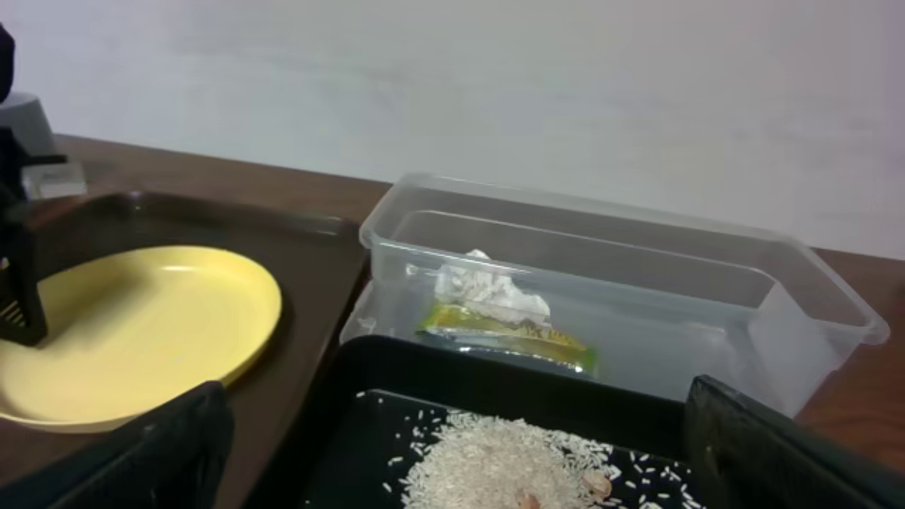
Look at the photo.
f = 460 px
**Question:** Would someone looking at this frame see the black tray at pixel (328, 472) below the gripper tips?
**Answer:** yes

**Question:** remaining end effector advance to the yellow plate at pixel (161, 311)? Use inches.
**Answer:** about 8.8 in

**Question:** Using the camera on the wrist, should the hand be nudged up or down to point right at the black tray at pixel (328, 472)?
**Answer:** down

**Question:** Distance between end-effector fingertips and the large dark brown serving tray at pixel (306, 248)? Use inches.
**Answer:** about 15.4 in

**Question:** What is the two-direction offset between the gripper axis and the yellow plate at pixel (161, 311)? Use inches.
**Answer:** 8.7 in to the left / 4.5 in down

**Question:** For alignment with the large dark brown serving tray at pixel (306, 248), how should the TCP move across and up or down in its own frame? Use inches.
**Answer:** 5.7 in to the left / 4.5 in down

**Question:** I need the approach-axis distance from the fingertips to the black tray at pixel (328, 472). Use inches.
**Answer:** about 4.3 in

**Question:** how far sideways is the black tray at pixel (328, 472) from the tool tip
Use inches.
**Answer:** 2.7 in to the left

